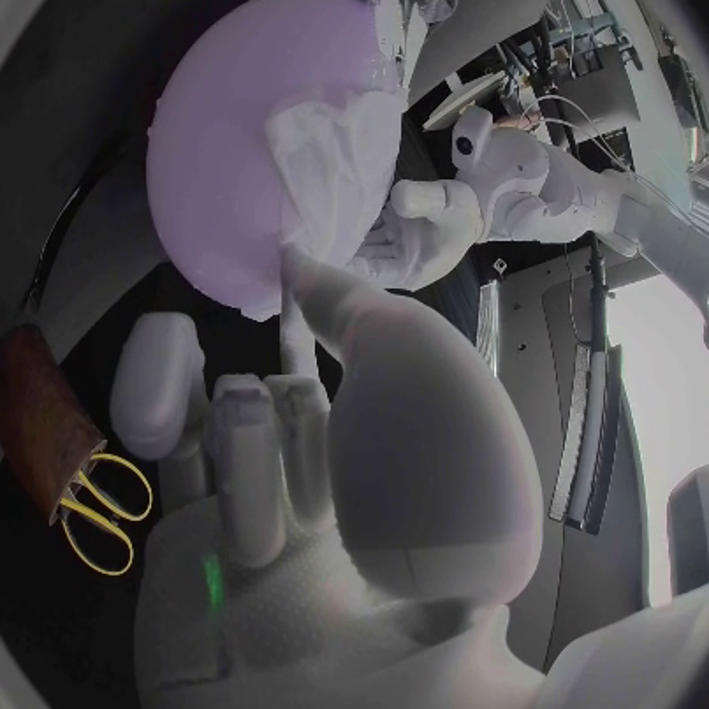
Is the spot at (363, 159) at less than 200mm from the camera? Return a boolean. true
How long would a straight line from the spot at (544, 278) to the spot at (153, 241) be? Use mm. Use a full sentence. The actual distance between the spot at (544, 278) and the spot at (153, 241) is close to 2829mm.
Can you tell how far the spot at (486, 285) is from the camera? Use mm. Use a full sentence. The camera depth at the spot at (486, 285) is 2606mm.
